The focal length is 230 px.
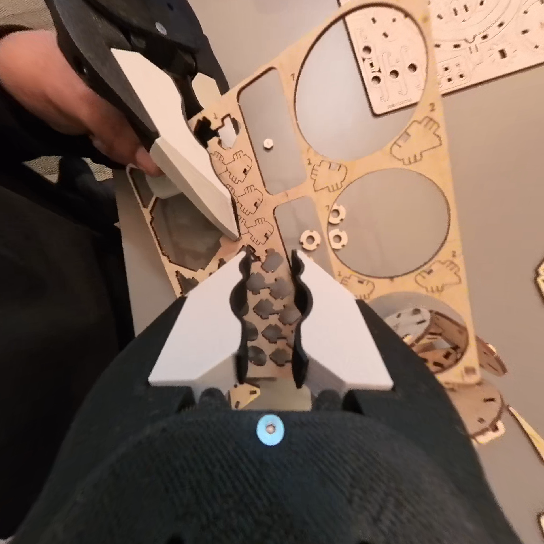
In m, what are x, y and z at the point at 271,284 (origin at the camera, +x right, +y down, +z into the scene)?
(0.000, 0.008, 0.149)

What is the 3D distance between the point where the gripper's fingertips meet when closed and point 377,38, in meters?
0.213

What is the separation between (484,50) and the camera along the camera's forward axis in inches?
7.61

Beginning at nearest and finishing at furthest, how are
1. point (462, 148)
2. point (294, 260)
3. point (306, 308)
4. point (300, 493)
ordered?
1. point (300, 493)
2. point (306, 308)
3. point (294, 260)
4. point (462, 148)

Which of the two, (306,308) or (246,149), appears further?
(246,149)

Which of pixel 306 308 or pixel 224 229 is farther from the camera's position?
pixel 224 229

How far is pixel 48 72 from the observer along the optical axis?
0.133 meters

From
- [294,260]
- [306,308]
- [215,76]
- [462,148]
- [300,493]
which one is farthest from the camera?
[462,148]

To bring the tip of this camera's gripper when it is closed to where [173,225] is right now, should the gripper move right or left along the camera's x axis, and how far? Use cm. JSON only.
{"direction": "left", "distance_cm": 8.8}

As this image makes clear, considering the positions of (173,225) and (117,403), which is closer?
(117,403)

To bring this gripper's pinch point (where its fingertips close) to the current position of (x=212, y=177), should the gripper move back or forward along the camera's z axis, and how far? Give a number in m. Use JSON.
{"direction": "back", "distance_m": 0.024}

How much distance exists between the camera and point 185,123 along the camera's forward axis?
0.402ft

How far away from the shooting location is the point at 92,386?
6.77 inches

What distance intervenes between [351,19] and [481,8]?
109mm

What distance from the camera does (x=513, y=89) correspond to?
195 mm

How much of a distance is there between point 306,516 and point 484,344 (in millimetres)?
170

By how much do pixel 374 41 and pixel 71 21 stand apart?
22.1 centimetres

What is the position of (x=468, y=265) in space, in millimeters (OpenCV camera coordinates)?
(169, -6, 196)

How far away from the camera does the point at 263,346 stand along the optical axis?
0.164 meters

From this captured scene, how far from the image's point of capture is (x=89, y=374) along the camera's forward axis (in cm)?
17.3

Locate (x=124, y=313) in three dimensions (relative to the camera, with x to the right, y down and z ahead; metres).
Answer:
(-0.134, 0.037, 0.207)

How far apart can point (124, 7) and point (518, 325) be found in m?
0.338

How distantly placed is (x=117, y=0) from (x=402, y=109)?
0.207m

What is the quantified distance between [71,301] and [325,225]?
195 millimetres

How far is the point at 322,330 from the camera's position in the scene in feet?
0.258

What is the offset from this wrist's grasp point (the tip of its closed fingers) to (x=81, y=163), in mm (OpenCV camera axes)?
(-262, -134, 161)

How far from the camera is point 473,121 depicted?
0.644 ft
